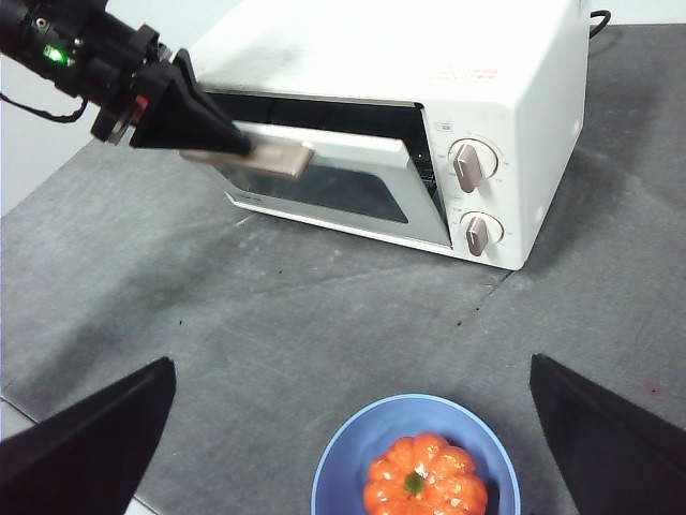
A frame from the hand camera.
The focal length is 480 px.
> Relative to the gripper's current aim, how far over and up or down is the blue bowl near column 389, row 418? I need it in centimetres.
2.8 cm right / 17.6 cm down
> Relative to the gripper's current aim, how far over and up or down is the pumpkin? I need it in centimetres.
4.7 cm right / 17.6 cm down
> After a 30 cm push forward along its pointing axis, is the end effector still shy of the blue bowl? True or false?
False
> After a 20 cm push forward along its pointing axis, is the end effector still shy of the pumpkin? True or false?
False
